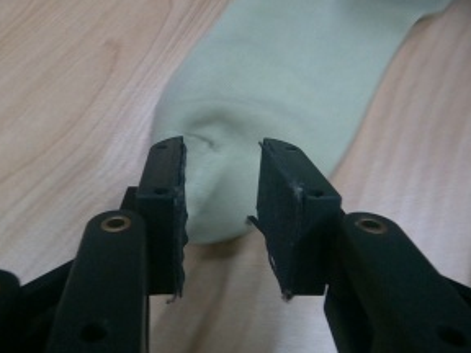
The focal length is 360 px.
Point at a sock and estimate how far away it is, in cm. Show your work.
Position in the image: (275, 79)
Opposite edges: (212, 30), (356, 130)
Apparent span = √((356 - 212)² + (130 - 30)²) = 175 px
Real span ≈ 7.8 cm
Depth = focal length × real span / apparent span = 360 × 7.8 / 175 = 16.0 cm
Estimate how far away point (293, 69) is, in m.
0.156
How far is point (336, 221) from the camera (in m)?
0.074
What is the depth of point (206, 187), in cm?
11.2
